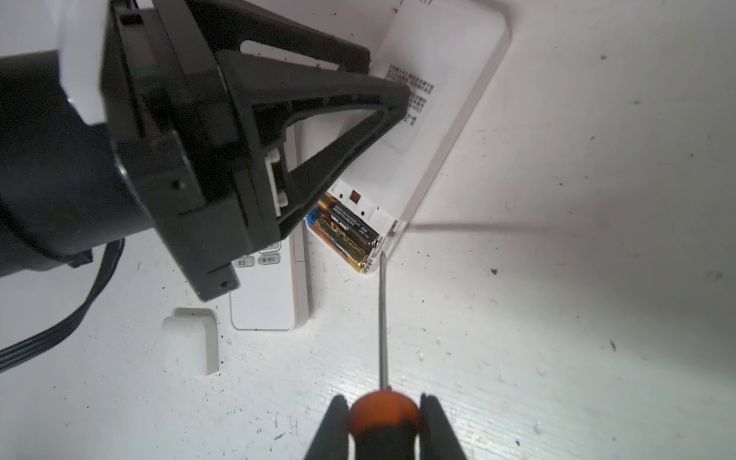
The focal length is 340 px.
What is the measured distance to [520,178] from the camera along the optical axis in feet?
0.464

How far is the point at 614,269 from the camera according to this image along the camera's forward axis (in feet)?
0.409

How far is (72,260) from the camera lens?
114 mm

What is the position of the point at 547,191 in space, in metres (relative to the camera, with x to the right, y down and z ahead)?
(0.075, -0.015, 0.136)

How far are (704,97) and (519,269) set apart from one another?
86mm

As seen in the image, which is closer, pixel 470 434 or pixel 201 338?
pixel 470 434

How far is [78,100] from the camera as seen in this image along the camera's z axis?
83 millimetres

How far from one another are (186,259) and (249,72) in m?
0.054

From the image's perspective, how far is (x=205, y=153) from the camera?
0.324 feet

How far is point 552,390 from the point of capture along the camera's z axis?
0.448 feet

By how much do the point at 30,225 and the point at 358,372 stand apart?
0.144 meters

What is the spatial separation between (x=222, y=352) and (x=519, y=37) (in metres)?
0.252

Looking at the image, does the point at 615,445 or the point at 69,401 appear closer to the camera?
the point at 615,445

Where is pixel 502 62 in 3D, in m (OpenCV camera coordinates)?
(0.060, -0.070, 0.145)

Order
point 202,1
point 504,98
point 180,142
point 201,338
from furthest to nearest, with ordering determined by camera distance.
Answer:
point 201,338 → point 504,98 → point 202,1 → point 180,142

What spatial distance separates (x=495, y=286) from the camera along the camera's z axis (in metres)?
0.148

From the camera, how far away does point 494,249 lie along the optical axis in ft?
0.485

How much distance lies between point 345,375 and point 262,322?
0.183 feet

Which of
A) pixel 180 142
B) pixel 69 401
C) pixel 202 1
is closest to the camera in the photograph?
pixel 180 142

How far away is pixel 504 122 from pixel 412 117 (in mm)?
41

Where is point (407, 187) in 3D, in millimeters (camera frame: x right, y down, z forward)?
(18, -19, 154)

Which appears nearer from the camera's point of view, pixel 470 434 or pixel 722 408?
pixel 722 408

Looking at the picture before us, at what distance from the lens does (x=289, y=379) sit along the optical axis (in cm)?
21.2
